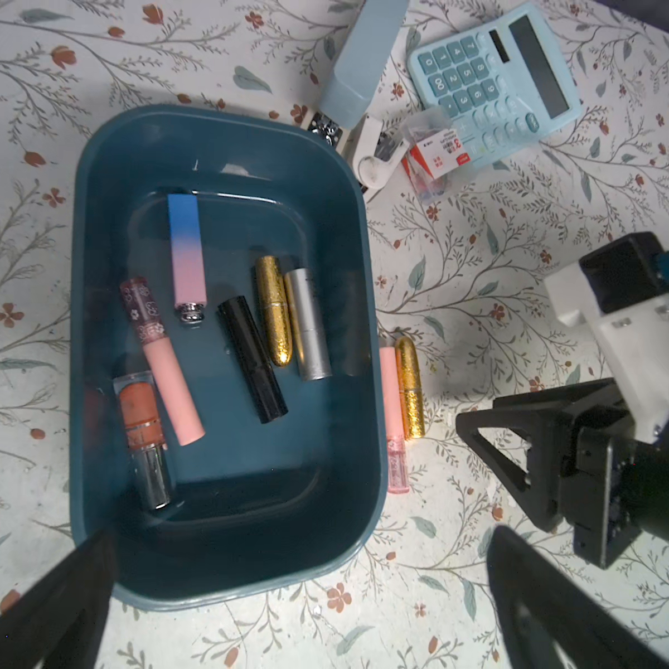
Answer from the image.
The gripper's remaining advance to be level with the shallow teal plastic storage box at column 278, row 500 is 120 mm.
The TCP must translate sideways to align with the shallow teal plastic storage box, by 14 mm to the left.
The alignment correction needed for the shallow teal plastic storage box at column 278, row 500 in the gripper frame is 14 mm to the left and 124 mm down.
